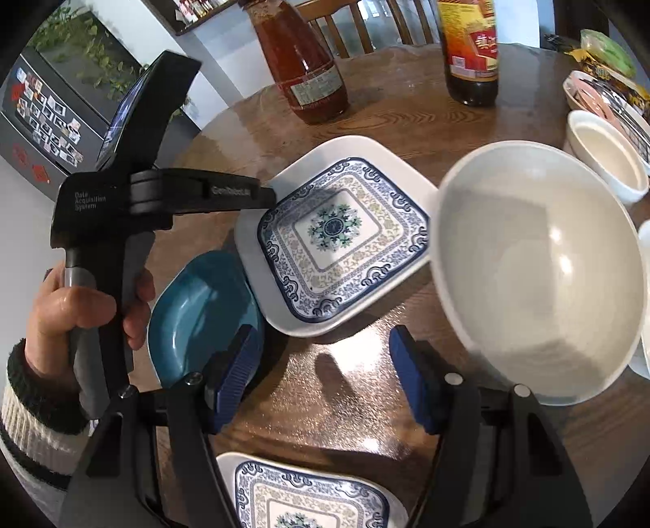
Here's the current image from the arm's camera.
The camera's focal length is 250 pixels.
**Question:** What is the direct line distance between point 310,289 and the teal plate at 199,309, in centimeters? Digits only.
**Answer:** 11.5

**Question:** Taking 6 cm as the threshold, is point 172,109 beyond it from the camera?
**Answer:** yes

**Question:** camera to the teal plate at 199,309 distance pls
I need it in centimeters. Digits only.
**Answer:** 21.1

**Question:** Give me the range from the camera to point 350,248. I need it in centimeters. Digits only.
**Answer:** 18.4

